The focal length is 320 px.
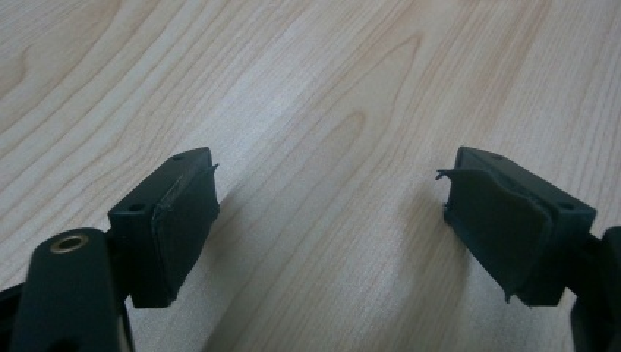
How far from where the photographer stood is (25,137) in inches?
4.55

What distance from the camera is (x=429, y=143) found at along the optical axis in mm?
115

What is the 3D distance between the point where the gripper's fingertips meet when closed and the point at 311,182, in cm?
1.0

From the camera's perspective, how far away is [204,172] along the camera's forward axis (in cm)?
8.3

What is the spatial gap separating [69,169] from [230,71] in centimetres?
6.8

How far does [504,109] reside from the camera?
0.12m

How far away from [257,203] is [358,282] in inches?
1.60

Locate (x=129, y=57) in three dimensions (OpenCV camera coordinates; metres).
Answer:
(-0.075, -0.049, 0.131)

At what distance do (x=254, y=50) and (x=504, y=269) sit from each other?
0.12m

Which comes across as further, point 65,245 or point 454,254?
point 454,254

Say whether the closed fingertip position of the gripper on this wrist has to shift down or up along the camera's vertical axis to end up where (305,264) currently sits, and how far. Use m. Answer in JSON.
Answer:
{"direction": "down", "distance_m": 0.025}

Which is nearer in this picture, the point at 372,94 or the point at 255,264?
the point at 255,264

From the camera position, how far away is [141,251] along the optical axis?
0.203 ft

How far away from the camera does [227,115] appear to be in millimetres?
119

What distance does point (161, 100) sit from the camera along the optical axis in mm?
122

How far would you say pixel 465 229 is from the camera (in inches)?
3.34

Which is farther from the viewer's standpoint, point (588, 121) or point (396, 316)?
point (588, 121)

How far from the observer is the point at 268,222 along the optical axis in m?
0.10

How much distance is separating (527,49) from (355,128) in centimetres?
8.7

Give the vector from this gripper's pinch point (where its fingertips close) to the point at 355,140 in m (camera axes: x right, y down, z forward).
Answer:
(0.006, -0.015, 0.004)

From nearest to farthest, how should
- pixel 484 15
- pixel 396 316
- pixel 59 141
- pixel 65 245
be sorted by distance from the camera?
1. pixel 65 245
2. pixel 396 316
3. pixel 59 141
4. pixel 484 15

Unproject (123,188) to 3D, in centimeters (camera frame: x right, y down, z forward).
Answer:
(-6.4, 0.4, 10.7)

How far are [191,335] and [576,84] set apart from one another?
0.550ft

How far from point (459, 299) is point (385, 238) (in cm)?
2.7

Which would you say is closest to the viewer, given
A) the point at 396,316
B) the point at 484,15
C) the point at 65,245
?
the point at 65,245

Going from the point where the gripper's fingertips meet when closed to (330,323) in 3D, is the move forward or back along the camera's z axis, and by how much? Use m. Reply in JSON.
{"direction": "back", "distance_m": 0.021}

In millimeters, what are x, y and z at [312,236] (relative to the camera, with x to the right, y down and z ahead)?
(1, 19, 101)
